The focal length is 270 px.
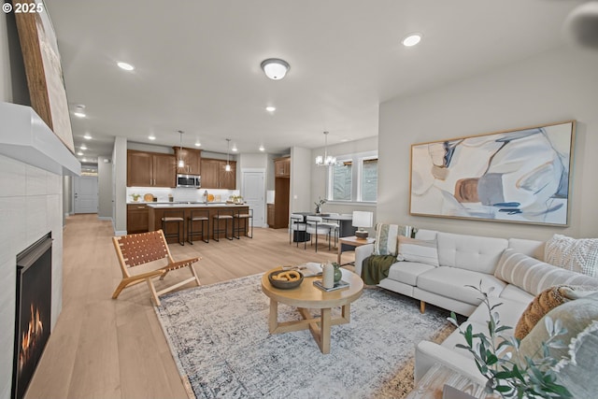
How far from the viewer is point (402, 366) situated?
6.59 ft

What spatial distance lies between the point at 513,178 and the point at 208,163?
804 centimetres

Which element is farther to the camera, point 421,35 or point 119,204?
point 119,204

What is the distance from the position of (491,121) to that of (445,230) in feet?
4.50

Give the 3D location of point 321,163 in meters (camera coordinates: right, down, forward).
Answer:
(0.53, -0.83, 6.21)

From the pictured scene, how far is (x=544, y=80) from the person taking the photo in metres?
2.69

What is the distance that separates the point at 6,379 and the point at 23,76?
1.85 metres

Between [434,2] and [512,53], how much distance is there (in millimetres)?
1303

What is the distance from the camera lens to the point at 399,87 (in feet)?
11.6

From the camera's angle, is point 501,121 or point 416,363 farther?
point 501,121

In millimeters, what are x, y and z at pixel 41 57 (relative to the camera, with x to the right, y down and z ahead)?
(-1573, -868, 1635)

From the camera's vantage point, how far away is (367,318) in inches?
107

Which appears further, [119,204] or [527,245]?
[119,204]

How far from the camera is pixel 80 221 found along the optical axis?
975 centimetres

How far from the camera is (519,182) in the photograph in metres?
2.79

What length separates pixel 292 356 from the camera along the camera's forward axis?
2.11 metres

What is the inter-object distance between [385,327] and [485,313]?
0.86 m

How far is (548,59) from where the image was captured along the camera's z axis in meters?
2.66

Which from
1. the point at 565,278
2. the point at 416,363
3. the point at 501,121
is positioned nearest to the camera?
the point at 416,363

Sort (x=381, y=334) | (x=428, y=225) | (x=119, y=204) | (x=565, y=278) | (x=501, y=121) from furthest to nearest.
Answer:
(x=119, y=204) > (x=428, y=225) > (x=501, y=121) > (x=381, y=334) > (x=565, y=278)

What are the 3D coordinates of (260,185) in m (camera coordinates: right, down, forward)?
(-1.35, -0.49, 9.34)

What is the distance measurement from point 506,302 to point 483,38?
233cm

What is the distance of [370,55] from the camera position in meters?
2.80
